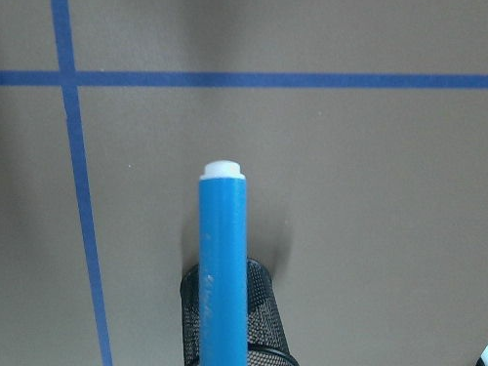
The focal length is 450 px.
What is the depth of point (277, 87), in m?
0.295
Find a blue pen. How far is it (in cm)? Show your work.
Position in the image: (221, 184)
Edges: (199, 302), (246, 302)
Size in pixels = 246 − 199 = 47 px
Actual size ≈ 1.3 cm
Depth = focal length × actual size ÷ size in pixels = 450 × 1.3 ÷ 47 = 12.4 cm
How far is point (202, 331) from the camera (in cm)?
12.9
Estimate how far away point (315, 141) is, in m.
0.320
